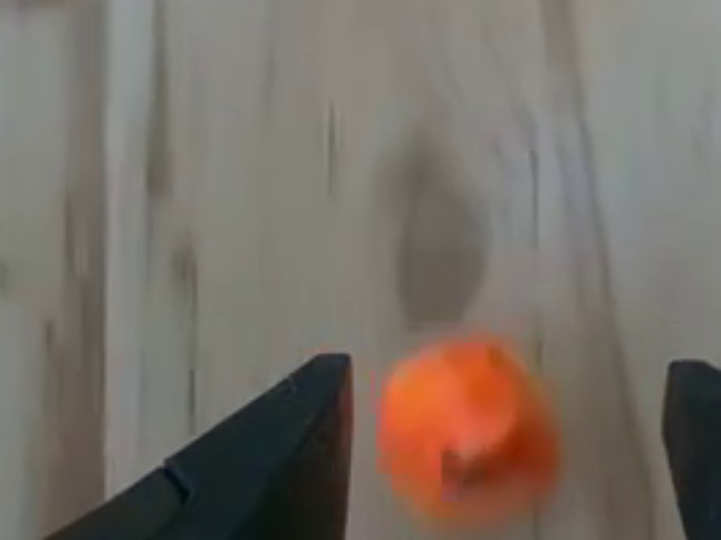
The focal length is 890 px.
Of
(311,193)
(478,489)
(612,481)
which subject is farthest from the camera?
(311,193)

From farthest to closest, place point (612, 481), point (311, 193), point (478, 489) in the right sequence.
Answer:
point (311, 193) → point (612, 481) → point (478, 489)

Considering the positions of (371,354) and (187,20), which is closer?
(371,354)

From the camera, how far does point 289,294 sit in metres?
0.168

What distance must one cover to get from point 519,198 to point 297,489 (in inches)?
3.76

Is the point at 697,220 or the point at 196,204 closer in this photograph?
the point at 697,220

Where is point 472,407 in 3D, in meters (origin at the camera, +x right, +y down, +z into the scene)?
(0.017, 0.020, 0.131)

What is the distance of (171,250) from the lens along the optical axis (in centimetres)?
17.5

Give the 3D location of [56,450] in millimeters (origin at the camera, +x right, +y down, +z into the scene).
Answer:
(-57, 34, 172)

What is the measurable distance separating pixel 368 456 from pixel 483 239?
4.4cm

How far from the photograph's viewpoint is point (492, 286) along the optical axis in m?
0.161

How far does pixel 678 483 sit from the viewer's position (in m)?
0.098

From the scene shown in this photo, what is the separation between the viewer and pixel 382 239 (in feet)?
0.546

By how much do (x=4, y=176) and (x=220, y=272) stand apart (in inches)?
2.03

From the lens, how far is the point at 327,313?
166 millimetres

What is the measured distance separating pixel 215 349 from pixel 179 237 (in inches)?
0.92

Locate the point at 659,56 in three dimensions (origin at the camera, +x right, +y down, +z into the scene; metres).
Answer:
(0.056, -0.040, 0.162)

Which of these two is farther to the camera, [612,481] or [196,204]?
[196,204]

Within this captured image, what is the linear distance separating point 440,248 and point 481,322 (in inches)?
0.62

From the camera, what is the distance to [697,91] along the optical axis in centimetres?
15.9

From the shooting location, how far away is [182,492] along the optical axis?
0.235ft

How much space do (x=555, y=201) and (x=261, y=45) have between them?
0.067m

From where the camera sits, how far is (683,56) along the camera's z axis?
16.1 centimetres
